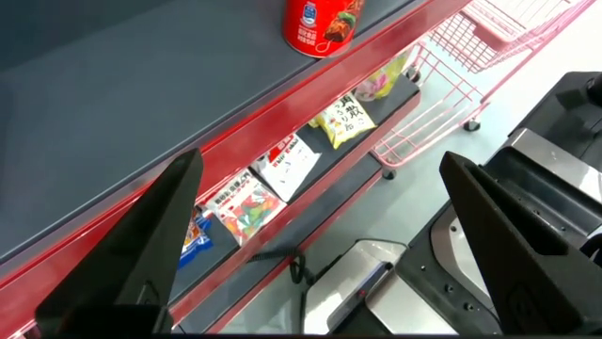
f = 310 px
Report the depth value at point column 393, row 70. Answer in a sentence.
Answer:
In camera coordinates, point column 393, row 70 has a depth of 76.2 centimeters.
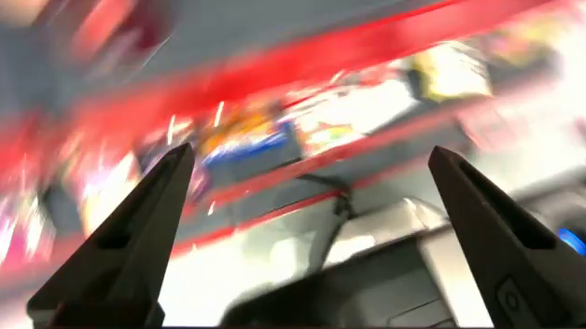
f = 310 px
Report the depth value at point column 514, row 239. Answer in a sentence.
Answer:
In camera coordinates, point column 514, row 239 has a depth of 7.8 centimeters.
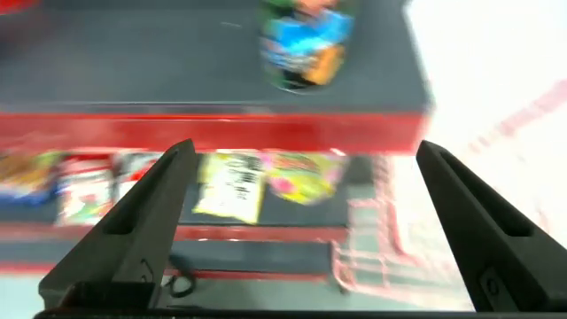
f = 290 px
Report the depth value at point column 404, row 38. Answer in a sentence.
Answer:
In camera coordinates, point column 404, row 38 has a depth of 28.1 centimeters.
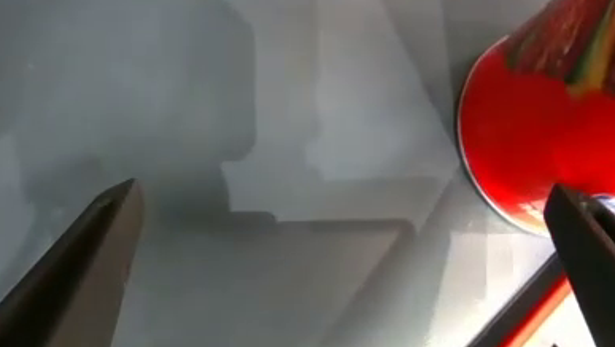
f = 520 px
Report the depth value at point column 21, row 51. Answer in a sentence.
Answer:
In camera coordinates, point column 21, row 51 has a depth of 15.8 centimeters.
